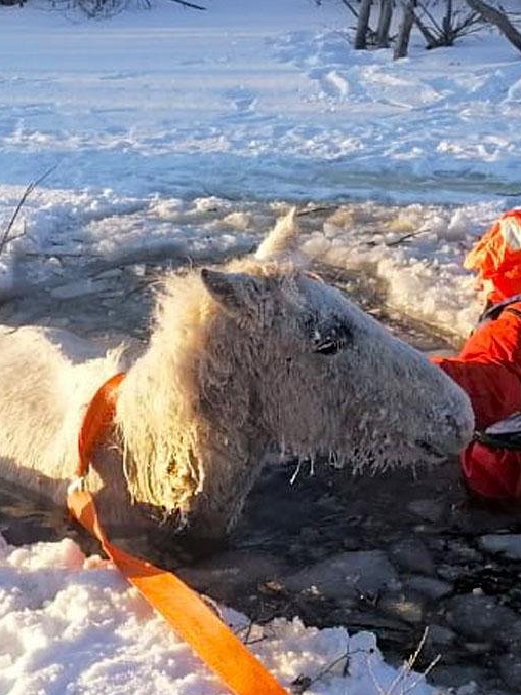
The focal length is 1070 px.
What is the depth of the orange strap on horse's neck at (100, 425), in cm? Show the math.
Edges: (119, 372), (81, 479)
Actual size: about 40.7 cm
Apparent size = sqrt((119 - 81)^2 + (479 - 372)^2) = 114 px
Depth = focal length * actual size / apparent size = 1070 * 40.7 / 114 = 382.0 cm
